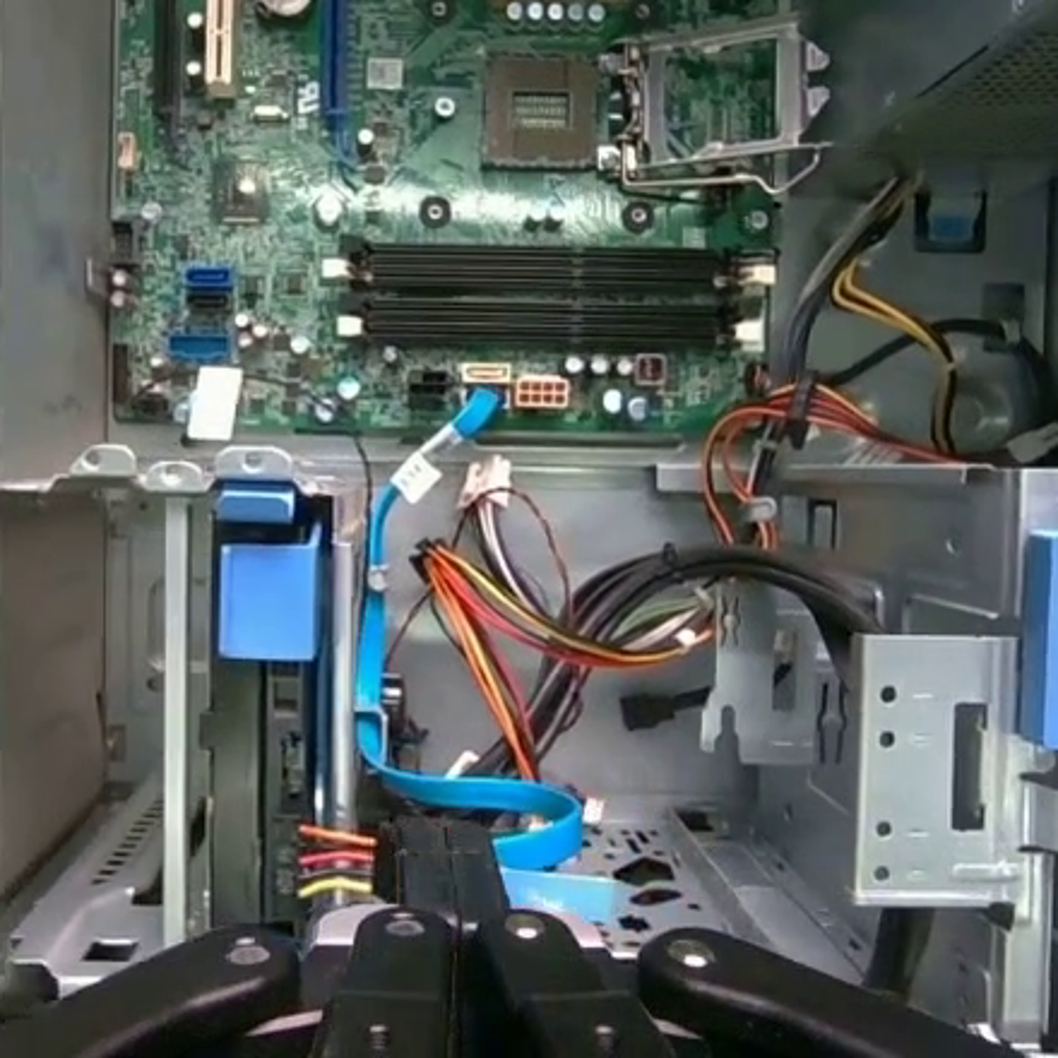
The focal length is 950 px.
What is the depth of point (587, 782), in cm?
37.4
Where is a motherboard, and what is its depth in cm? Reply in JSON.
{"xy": [441, 150], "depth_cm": 35.4}
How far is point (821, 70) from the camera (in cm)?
32.7
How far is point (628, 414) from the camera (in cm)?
34.8
